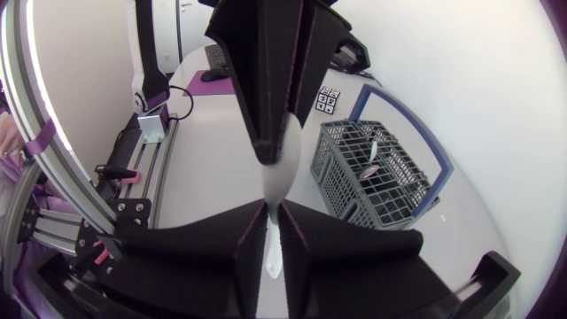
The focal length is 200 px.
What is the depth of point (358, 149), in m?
0.320
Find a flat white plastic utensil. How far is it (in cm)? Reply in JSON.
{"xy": [279, 173], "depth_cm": 8.6}
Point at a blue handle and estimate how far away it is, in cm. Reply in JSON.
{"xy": [408, 113], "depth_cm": 22.7}
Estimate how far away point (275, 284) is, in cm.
25.4
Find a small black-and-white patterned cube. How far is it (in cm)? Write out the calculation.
Position in the image: (327, 99)
Edges: (323, 112), (331, 88)
Size in pixels = √((331 − 323)² + (112 − 88)²) = 25 px
True size ≈ 8.0 cm
Depth = focal length × true size ÷ size in pixels = 200 × 8.0 ÷ 25 = 64.0 cm
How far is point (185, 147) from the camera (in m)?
0.455
